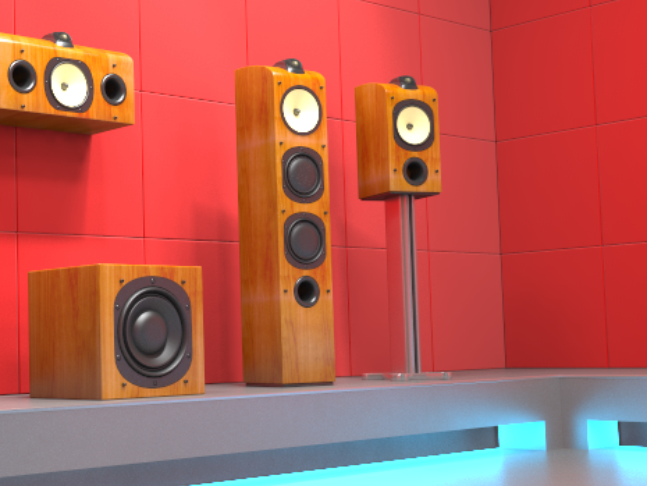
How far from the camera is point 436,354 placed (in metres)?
5.18

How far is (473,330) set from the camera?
5.38 meters

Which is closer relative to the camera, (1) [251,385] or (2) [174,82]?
(1) [251,385]

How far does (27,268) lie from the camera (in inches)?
148

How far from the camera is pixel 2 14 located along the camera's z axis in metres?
3.77

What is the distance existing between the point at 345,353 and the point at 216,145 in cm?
99

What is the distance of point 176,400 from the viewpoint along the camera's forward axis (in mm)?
3145

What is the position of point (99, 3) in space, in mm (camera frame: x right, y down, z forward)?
(-743, -796, 4051)

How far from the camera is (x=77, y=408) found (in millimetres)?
2922

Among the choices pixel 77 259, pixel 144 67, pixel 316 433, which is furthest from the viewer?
pixel 144 67

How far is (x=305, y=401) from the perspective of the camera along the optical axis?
3.49 m

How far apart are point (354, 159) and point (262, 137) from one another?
1.02 metres

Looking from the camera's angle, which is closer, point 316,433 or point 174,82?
point 316,433

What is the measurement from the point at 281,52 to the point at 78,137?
1.02 m

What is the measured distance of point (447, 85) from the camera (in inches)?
212

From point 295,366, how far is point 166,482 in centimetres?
66

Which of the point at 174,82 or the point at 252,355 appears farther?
the point at 174,82

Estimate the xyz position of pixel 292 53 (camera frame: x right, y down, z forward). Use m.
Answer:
(-0.12, -0.72, 4.70)

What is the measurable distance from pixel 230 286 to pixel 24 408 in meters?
1.62

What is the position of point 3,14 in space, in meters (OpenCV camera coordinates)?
(-1.00, -0.71, 3.77)

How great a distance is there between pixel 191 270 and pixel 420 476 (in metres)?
0.88

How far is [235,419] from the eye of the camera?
3.29 metres

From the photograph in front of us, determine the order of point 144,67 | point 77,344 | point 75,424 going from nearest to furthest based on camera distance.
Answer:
point 75,424, point 77,344, point 144,67
